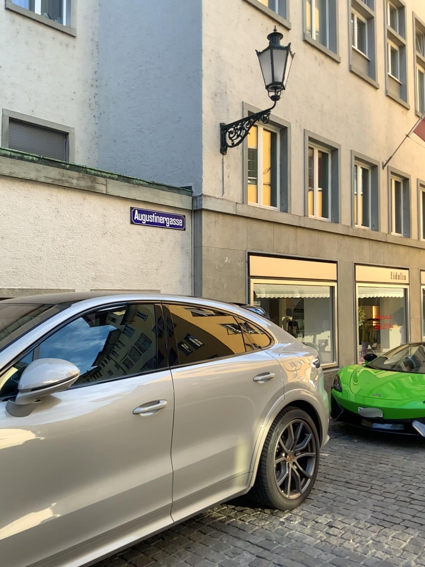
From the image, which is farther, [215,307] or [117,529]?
[215,307]

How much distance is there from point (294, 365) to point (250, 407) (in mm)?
600

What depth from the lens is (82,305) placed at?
8.76 feet

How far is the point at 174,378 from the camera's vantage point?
2793 millimetres

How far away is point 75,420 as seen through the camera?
7.45 ft

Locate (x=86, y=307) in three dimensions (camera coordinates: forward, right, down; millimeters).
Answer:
(2674, -712, 174)

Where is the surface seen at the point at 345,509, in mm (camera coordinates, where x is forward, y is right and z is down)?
(3428, 974, 1690)

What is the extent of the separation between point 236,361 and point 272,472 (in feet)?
2.85

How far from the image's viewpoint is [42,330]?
7.83ft

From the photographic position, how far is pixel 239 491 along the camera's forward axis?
3234 mm

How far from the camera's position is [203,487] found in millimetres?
2939

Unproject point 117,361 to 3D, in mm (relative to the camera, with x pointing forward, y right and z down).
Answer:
(3053, -612, 543)

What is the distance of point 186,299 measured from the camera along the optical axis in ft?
10.5

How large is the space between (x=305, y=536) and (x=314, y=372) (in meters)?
1.30

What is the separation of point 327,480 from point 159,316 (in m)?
2.21

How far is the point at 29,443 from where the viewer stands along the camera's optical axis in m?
2.10

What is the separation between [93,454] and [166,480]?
0.55 metres

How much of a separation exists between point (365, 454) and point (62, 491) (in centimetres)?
347

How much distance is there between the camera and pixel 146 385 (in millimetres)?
2639
